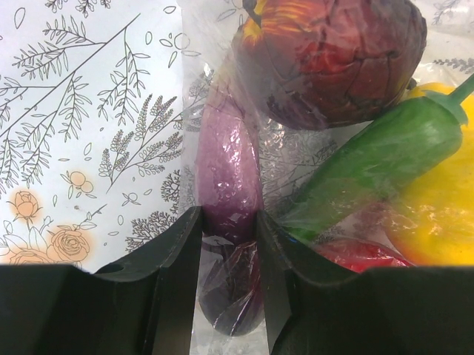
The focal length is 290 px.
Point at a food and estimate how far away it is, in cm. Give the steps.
Pixel: (321, 64)
Edge pixels: (236, 64), (417, 64)
Apparent span = 417 - 236 = 181 px
Real span ~ 6.8 cm
Depth = focal length * real span / apparent span = 290 * 6.8 / 181 = 10.9 cm
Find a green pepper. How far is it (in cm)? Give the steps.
Pixel: (418, 133)
Edge pixels: (362, 130), (404, 186)
Apparent span = sqrt((404 - 362)**2 + (186 - 130)**2) = 70 px
Real span ~ 2.7 cm
Depth = focal length * real span / apparent span = 290 * 2.7 / 70 = 11.2 cm
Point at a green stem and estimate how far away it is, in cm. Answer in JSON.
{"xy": [464, 89], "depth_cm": 11.2}
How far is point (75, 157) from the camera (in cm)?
17.8
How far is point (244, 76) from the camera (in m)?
0.122
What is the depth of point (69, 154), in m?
0.178
